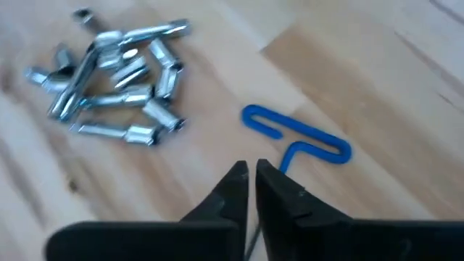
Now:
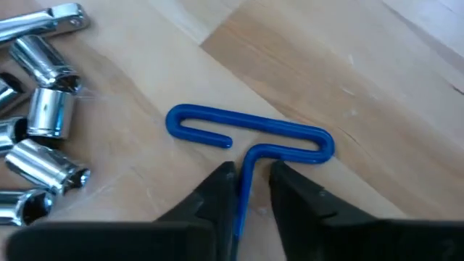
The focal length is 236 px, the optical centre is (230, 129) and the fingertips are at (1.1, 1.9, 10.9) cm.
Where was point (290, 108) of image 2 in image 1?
[318, 97]
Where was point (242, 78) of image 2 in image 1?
[288, 76]
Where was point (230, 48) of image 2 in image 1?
[280, 55]
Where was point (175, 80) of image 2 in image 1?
[244, 74]
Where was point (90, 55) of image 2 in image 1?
[190, 51]
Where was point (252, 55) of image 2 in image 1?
[296, 62]
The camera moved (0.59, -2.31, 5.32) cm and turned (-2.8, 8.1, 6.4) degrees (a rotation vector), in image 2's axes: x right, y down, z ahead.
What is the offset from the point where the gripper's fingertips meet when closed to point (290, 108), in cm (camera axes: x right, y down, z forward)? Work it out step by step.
In image 1: (318, 97)
Lens distortion: small
With the camera's turn undone = (318, 97) rotated by (2.8, -8.1, -6.4) degrees = (278, 79)
Disparity in y = 79 − 108 = -29 px
Pixels from centre = 79 − 129 = -50 px
Depth = (focal length × move down − pixels from centre × move ahead) ÷ disparity = (236 × (-2.31) − (-50) × 5.32) ÷ (-29) = (-545.16 − (-266)) ÷ (-29) = -279.16 ÷ (-29) = 9.6 cm
Right of the camera = (x − centre x) × depth ÷ focal length = (290 − 230) × 9.6 ÷ 236 = 2.4 cm
Down from the camera = (y − centre y) × depth ÷ focal length = (108 − 129) × 9.6 ÷ 236 = -0.9 cm
Offset = (right, down, depth) − fingertips = (2.4, -0.9, 9.6) − (1.1, 1.9, 10.9) = (1.3, -2.8, -1.3) cm
Is that point where the fingertips would close? no
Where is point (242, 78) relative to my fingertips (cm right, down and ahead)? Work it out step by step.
In image 1: (288, 76)
Lens distortion: small
With the camera's turn undone = (288, 76) rotated by (2.8, -8.1, -6.4) degrees = (247, 61)
Disparity in y = 61 − 78 = -17 px
Pixels from centre = 61 − 129 = -68 px
Depth = (focal length × move down − pixels from centre × move ahead) ÷ disparity = (236 × (-2.31) − (-68) × 5.32) ÷ (-17) = (-545.16 − (-361.76)) ÷ (-17) = -183.4 ÷ (-17) = 10.8 cm
Right of the camera = (x − centre x) × depth ÷ focal length = (242 − 230) × 10.8 ÷ 236 = 0.5 cm
Down from the camera = (y − centre y) × depth ÷ focal length = (78 − 129) × 10.8 ÷ 236 = -2.3 cm
Offset = (right, down, depth) − fingertips = (0.5, -2.3, 10.8) − (1.1, 1.9, 10.9) = (-0.6, -4.2, -0.1) cm
Is that point where the fingertips would close? no
